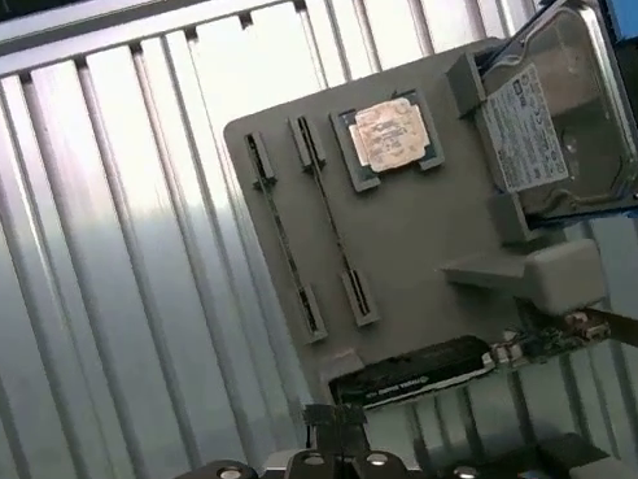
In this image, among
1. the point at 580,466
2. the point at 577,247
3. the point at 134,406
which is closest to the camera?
the point at 577,247

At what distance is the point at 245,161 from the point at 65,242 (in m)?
0.139

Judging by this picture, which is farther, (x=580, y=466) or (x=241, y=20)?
(x=241, y=20)

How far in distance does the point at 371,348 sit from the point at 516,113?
0.172 meters

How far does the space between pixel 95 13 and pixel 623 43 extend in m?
0.319

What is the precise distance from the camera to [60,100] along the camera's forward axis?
35.2 centimetres

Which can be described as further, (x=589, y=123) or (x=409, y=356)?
(x=409, y=356)

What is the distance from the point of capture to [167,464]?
1.131 ft

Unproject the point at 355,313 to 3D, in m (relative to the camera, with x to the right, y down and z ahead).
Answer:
(0.024, 0.048, 0.332)

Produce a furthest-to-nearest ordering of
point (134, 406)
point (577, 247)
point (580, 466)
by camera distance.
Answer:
1. point (134, 406)
2. point (580, 466)
3. point (577, 247)

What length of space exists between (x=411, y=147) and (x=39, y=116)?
257mm

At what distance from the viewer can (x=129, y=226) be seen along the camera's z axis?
0.351m

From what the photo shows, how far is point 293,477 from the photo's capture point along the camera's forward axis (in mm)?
98

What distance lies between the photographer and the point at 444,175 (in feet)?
1.166

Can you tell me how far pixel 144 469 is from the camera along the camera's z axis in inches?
13.54

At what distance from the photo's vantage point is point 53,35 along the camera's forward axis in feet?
1.158

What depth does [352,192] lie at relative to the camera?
1.152ft

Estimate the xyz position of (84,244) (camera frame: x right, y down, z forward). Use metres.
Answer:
(-0.162, 0.004, 0.349)

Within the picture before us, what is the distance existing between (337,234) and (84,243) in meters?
0.175

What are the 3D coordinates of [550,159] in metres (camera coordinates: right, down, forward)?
(0.123, -0.043, 0.275)

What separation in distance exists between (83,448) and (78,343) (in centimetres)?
7.3

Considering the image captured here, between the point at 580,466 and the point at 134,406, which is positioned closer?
the point at 580,466

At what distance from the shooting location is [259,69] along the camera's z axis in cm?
36.0
